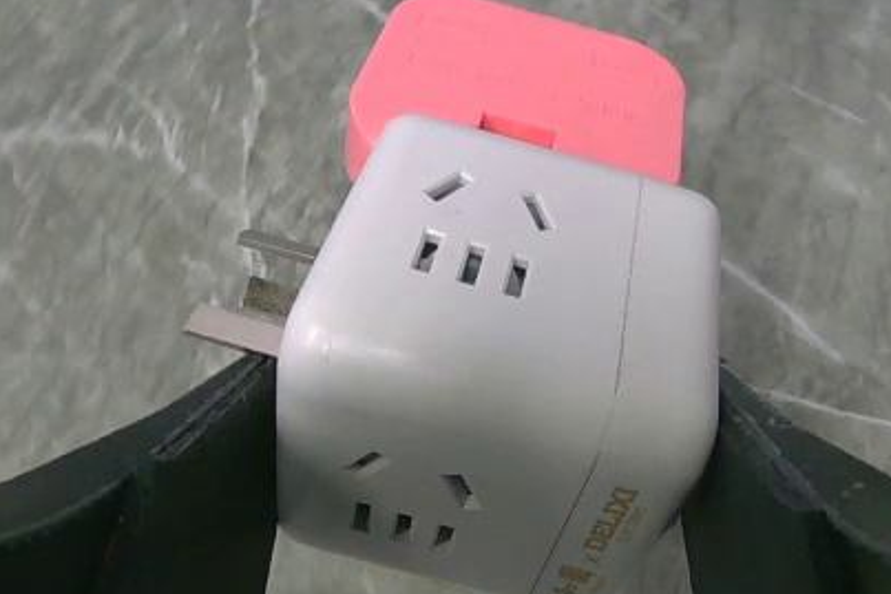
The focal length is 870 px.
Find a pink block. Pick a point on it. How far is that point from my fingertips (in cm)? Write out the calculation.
Where the fingertips would meet: at (488, 369), depth ≈ 14.9 cm
Pink block: at (465, 60), depth ≈ 17.5 cm
Ahead = object depth - fingertip depth = 17.5 - 14.9 = 2.6 cm
Right of the fingertips ≈ -0.6 cm
Down from the fingertips ≈ -5.9 cm
Total distance = √(ahead² + right² + down²) = √(2.6² + (-0.6)² + (-5.9)²) = 6.5 cm
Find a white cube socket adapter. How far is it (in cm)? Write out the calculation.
Pixel: (498, 372)
Edge pixels: (289, 309), (714, 424)
Apparent size = √((714 - 289)² + (424 - 309)²) = 440 px
Actual size ≈ 5.6 cm
Distance = focal length · actual size / apparent size = 870 · 5.6 / 440 = 11.1 cm
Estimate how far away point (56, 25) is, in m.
0.408
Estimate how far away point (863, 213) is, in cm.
29.0
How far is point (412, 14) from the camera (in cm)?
18.3
